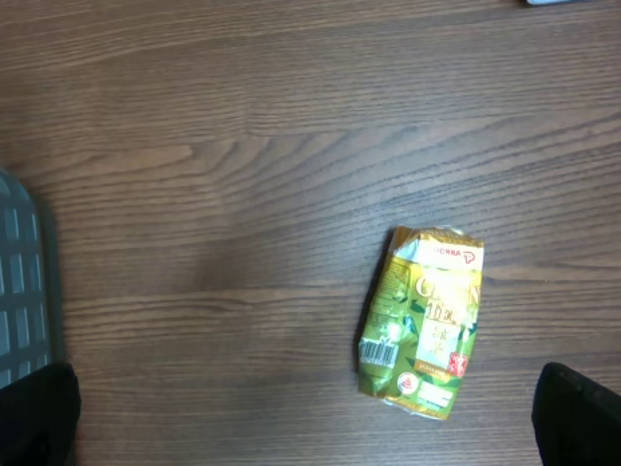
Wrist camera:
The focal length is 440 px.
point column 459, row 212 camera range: 0.35 metres
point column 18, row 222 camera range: 0.30 metres
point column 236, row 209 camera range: 0.36 metres
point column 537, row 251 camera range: 0.35 metres
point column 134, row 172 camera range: 0.36 metres
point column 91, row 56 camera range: 0.37 metres
